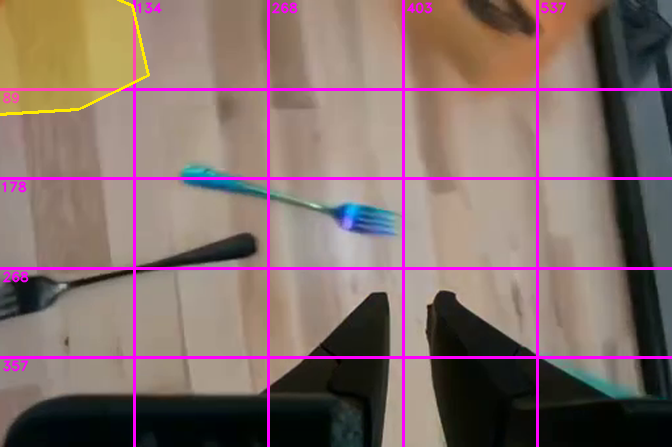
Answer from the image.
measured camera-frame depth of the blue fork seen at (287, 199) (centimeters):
35.5
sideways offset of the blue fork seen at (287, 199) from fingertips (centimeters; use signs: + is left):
7.8
